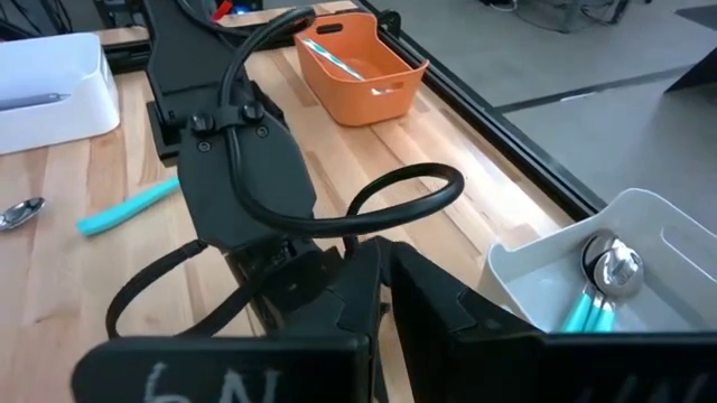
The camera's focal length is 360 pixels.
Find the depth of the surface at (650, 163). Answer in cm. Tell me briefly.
I'd say 180.3 cm.
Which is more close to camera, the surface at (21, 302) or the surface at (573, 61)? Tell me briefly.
Pretty sure it's the surface at (21, 302).
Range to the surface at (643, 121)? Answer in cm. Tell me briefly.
Around 205.7 cm.
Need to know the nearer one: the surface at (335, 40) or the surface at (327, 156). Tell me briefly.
The surface at (327, 156) is closer to the camera.
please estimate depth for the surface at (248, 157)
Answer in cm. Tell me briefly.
It's roughly 18.1 cm from the lens.
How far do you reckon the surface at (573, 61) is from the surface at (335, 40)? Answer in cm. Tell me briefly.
256.9 cm
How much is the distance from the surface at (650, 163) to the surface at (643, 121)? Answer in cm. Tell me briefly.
Just about 40.6 cm.
